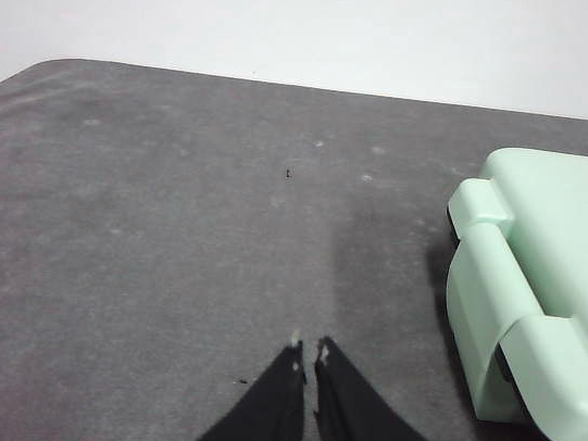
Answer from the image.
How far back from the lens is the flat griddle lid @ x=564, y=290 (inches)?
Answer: Looks like 8.3 in.
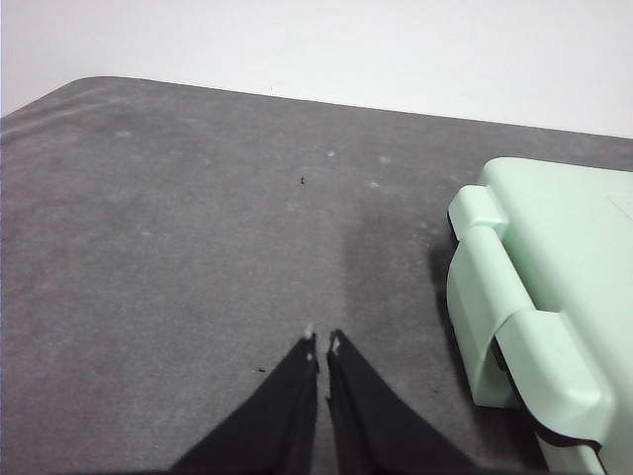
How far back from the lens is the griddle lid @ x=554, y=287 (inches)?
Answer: Looks like 8.5 in.
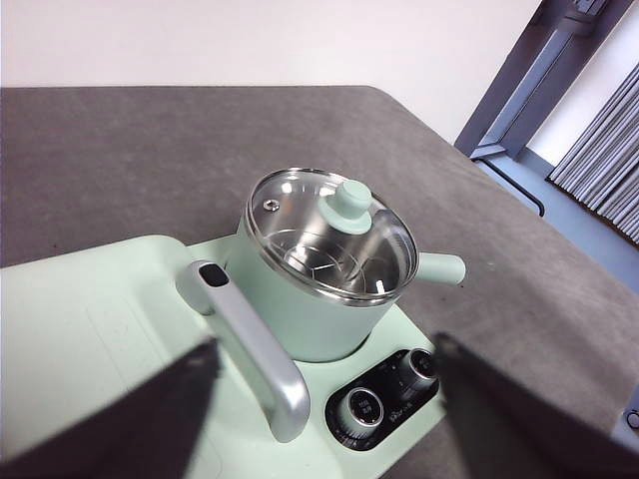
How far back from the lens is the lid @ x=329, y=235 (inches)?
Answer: Looks like 14.9 in.
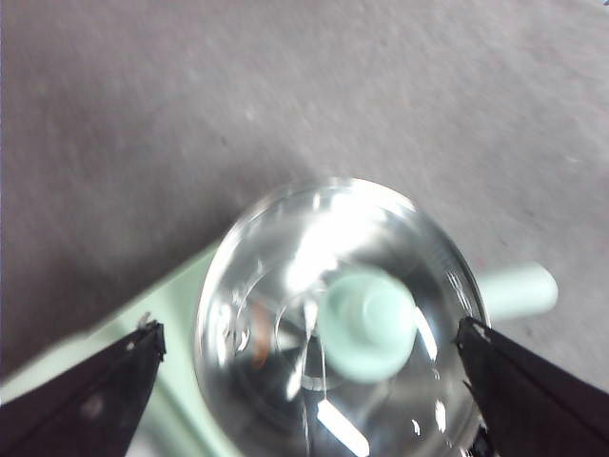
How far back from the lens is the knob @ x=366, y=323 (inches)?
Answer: Looks like 7.1 in.
